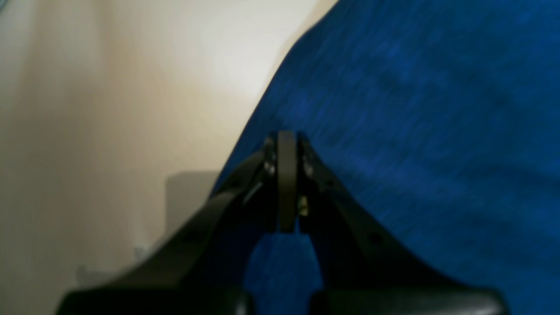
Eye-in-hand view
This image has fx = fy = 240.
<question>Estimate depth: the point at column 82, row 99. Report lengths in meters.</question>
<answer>approx. 0.13 meters</answer>
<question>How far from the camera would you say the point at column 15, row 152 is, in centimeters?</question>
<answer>approx. 14 centimeters</answer>
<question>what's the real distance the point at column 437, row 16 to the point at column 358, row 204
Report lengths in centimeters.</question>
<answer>approx. 11 centimeters</answer>
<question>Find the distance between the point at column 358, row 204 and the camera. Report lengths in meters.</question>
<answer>approx. 0.08 meters</answer>
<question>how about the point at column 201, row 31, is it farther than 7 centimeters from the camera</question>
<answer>yes</answer>
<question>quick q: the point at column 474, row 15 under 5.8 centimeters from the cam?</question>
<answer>no</answer>
